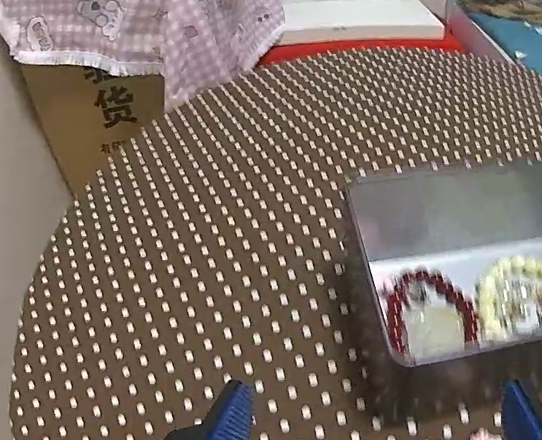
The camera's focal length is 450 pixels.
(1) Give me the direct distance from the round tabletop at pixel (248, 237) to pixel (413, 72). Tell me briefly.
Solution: ~25.2 centimeters
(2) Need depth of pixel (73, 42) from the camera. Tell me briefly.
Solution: I'd say 85.0 centimeters.
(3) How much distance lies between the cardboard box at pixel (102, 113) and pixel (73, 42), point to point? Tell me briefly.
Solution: Just about 20.9 centimeters.
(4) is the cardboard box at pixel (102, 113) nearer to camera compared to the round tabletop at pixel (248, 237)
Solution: No
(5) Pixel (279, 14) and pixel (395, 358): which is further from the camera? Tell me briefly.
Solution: Pixel (279, 14) is deeper.
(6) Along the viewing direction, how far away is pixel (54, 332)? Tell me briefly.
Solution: 24.9 centimeters, roughly.
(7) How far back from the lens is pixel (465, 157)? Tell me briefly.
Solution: Approximately 31.3 centimeters.
